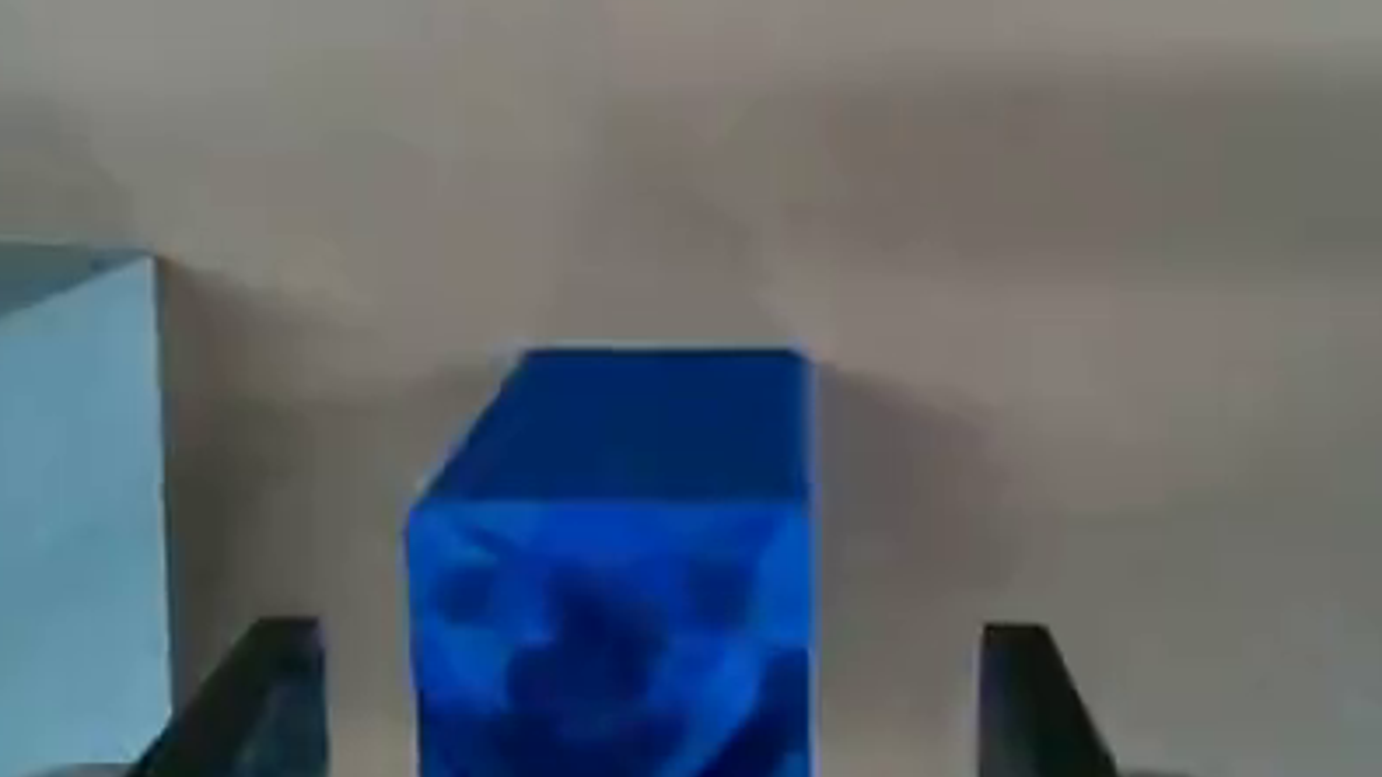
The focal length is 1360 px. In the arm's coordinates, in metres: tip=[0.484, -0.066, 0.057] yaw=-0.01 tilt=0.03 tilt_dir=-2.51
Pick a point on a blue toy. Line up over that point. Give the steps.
Blue toy: at (610, 631)
Where the gripper would land: (658, 662)
Gap right in the image ≈ -0.004 m
Gap up in the image ≈ 0.009 m
Image right, in the arm's axes = (cos(yaw), sin(yaw)) = (cos(-0.01), sin(-0.01)) = (1.000, -0.010)
Image up, in the arm's axes = (-sin(yaw), cos(yaw)) = (0.010, 1.000)
Move = gap right × image right + gap up × image up = -0.004 × (1.000, -0.010) + 0.009 × (0.010, 1.000) = (-0.004, 0.009) m
Goal = tip + move = (0.484, -0.066) + (-0.004, 0.009) = (0.480, -0.057) m
Length of the move = √((-0.004)² + 0.009²) = 0.010 m
Lined up already (within 0.02 m)? 0.010 < 0.02, so yes
